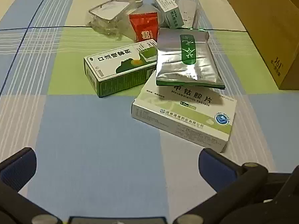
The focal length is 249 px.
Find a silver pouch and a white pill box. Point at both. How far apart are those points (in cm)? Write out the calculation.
Silver pouch: at (186, 61), depth ≈ 28.9 cm
White pill box: at (185, 116), depth ≈ 27.9 cm
Gap in the image plane ≈ 6.5 cm
Depth gap = 28.9 - 27.9 = 1.0 cm
Straight-line distance = √(gap in the image plane² + depth gap²) = √(6.5² + 1.0²) = 6.6 cm
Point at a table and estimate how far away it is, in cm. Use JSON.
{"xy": [90, 144], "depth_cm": 28.4}
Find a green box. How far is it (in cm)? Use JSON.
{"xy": [120, 70], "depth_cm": 32.4}
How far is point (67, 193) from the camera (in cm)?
24.3
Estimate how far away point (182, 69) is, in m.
0.285
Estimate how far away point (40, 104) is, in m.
0.323
